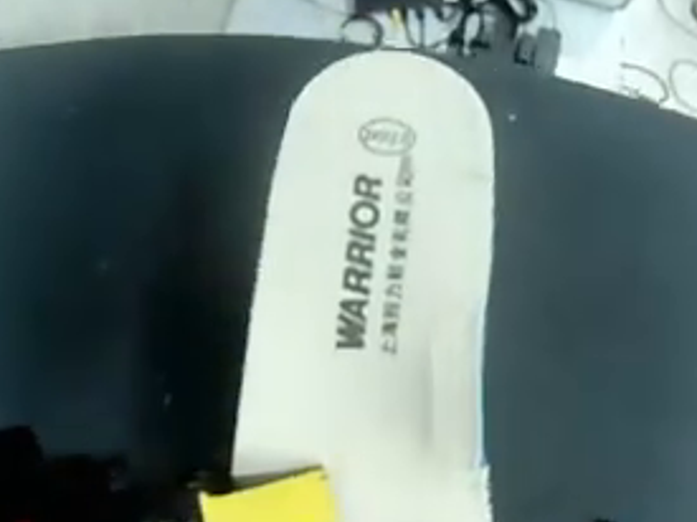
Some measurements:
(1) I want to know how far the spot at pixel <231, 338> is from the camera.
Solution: about 12.6 inches
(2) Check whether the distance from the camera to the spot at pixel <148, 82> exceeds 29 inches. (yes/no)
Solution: no
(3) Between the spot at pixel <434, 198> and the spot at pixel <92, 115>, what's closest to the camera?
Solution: the spot at pixel <434, 198>
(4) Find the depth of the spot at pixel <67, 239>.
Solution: about 13.2 inches
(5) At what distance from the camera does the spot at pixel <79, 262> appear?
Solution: about 13.1 inches
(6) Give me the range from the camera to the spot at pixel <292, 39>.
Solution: about 12.9 inches
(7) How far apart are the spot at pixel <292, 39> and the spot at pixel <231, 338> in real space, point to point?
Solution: about 7.6 inches
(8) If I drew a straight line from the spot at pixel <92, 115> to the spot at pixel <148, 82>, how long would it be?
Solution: about 1.8 inches
